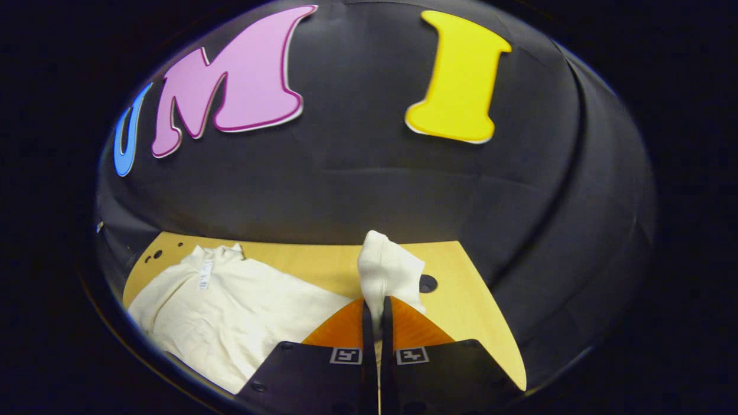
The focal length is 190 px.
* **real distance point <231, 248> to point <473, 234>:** 67.8 cm
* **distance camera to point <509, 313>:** 42.3 cm
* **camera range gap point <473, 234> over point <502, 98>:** 23.1 cm
